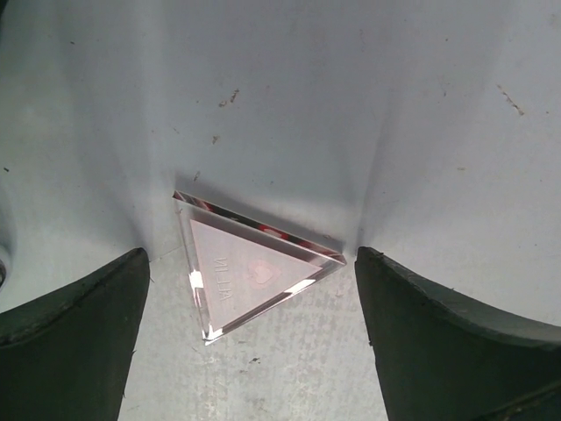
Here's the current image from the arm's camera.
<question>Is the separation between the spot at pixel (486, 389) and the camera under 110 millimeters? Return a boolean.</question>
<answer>true</answer>
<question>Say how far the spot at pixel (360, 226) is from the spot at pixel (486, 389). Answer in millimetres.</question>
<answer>88</answer>
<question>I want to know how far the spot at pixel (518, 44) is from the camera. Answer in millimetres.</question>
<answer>126</answer>
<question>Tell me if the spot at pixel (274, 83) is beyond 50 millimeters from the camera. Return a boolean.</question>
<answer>true</answer>
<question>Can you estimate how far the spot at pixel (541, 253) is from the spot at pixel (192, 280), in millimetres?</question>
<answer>147</answer>
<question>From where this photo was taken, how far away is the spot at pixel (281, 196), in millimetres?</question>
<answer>143</answer>
